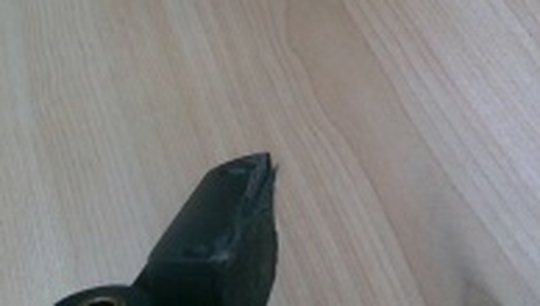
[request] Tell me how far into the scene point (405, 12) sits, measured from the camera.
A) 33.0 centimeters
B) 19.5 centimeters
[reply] B
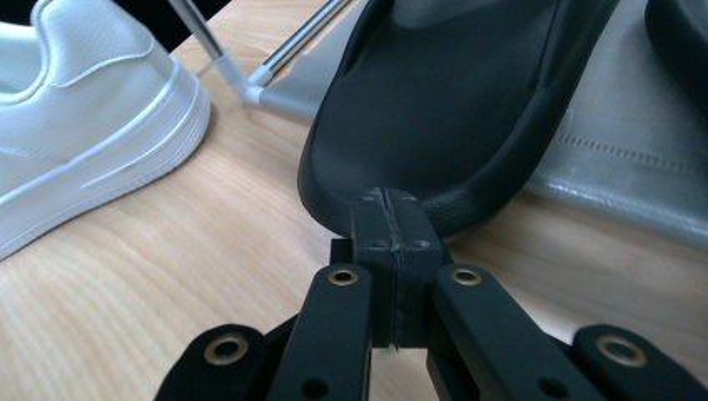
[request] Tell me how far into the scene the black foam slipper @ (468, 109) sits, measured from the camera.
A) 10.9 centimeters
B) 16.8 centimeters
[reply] A
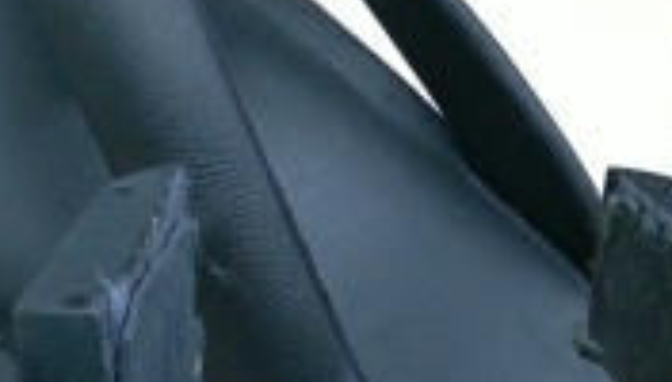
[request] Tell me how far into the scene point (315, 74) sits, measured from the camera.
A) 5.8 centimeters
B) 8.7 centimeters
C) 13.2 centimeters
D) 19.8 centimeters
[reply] D
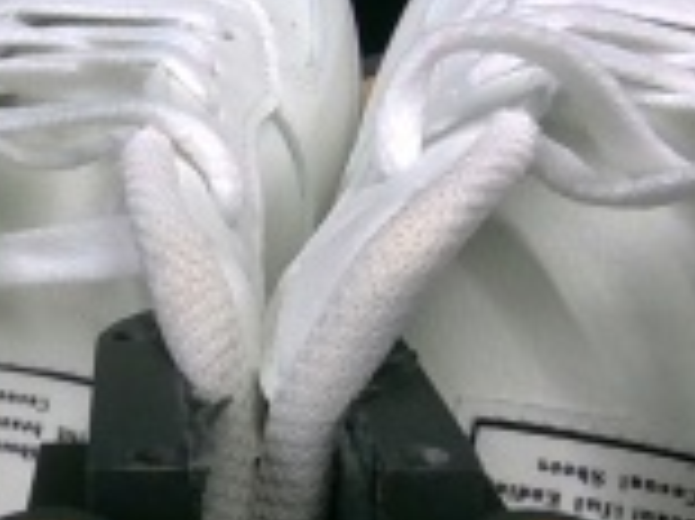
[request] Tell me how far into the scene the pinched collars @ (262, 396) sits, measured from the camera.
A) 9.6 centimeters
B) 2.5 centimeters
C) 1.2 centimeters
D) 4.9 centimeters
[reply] A
